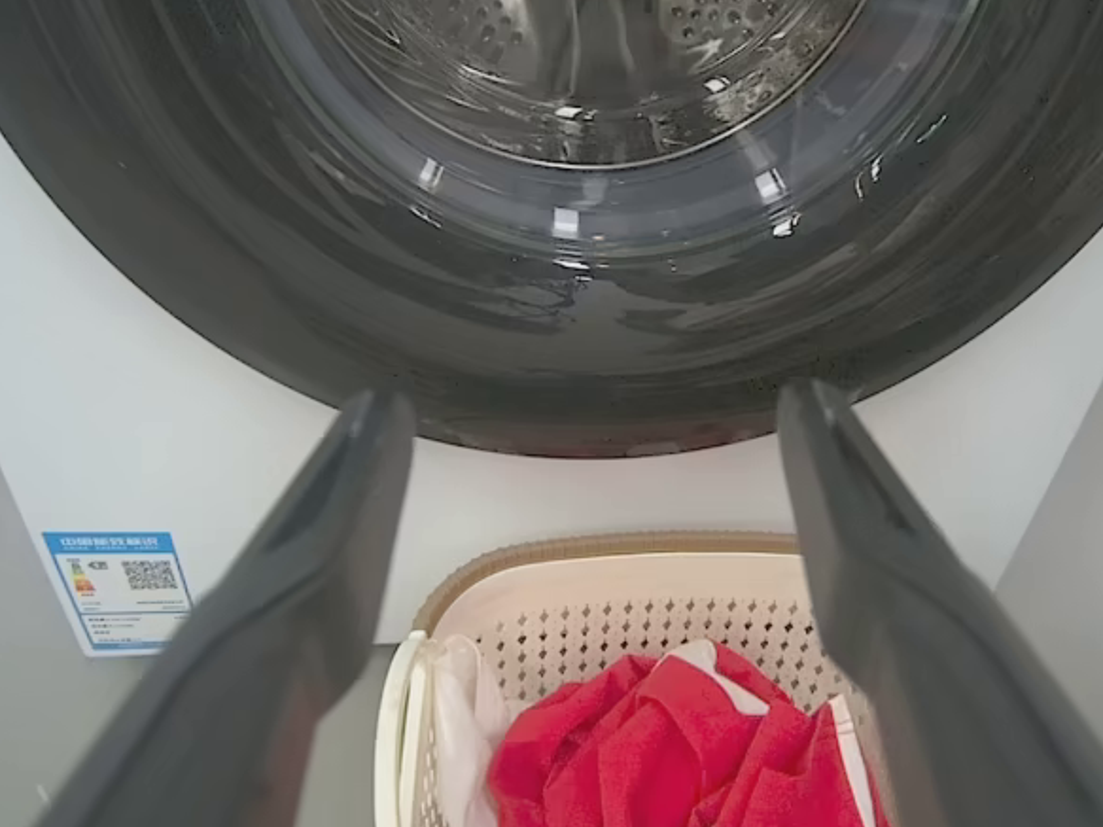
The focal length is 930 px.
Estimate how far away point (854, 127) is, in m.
0.45
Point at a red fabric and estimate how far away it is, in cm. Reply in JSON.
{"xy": [680, 822], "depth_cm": 46.2}
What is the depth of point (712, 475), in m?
0.56
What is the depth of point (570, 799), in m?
0.49
